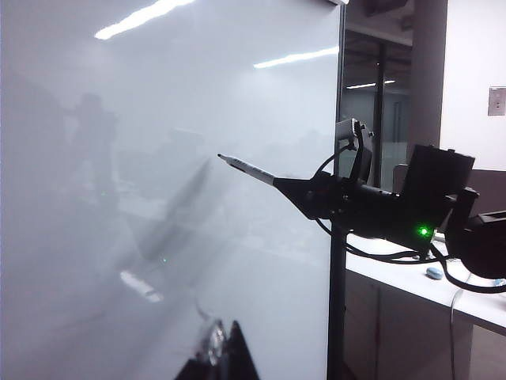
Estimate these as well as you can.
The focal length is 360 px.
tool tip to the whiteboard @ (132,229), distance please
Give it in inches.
16.5 inches.
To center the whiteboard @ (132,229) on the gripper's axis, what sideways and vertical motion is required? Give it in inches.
Left by 6.5 inches, down by 7.9 inches.
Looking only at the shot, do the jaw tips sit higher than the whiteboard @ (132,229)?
No.
